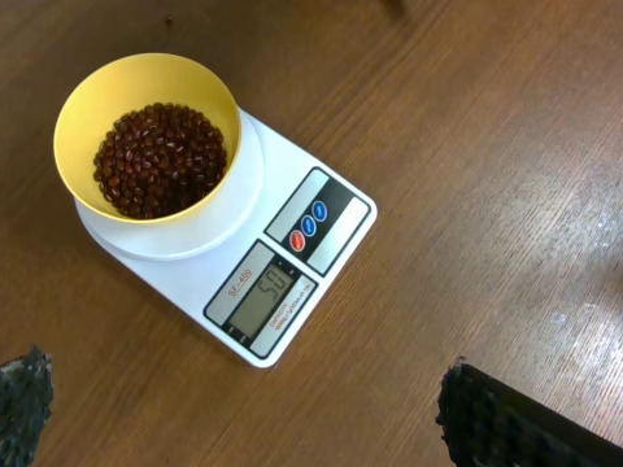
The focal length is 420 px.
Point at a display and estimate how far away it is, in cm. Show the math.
Pixel: (270, 289)
Opposite edges: (238, 330), (283, 271)
Apparent size = √((283 - 238)² + (330 - 271)²) = 74 px
Real size ≈ 5.3 cm
Depth = focal length · real size / apparent size = 420 · 5.3 / 74 = 30.1 cm
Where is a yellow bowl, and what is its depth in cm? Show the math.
Pixel: (149, 78)
Opposite edges: (55, 138), (239, 138)
Apparent size = 239 - 55 = 184 px
Real size ≈ 11.8 cm
Depth = focal length · real size / apparent size = 420 · 11.8 / 184 = 26.9 cm
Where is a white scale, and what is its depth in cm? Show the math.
Pixel: (244, 260)
Opposite edges: (165, 296), (286, 139)
Apparent size = √((286 - 165)² + (296 - 139)²) = 198 px
Real size ≈ 15.2 cm
Depth = focal length · real size / apparent size = 420 · 15.2 / 198 = 32.2 cm
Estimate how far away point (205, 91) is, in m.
0.294
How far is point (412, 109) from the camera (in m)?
0.367
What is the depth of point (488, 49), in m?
0.383
